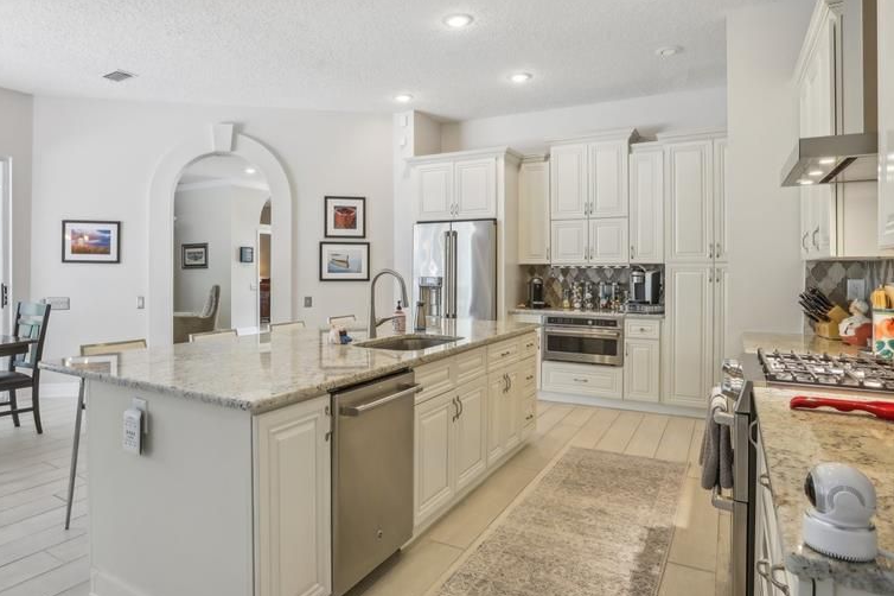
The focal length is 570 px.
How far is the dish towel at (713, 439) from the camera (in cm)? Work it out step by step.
Edge pixels: (716, 388), (715, 490)
Actual size ≈ 36.9 cm
Size in pixels = sqrt((716 - 715)^2 + (490 - 388)^2) = 102 px
Distance = focal length * actual size / size in pixels = 570 * 36.9 / 102 = 206.2 cm
